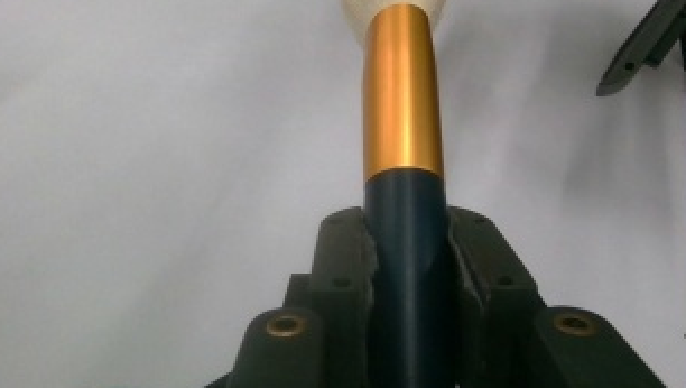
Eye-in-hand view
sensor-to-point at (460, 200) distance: 21.8 cm
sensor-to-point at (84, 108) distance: 21.4 cm
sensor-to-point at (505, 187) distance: 22.9 cm
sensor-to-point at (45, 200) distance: 18.1 cm
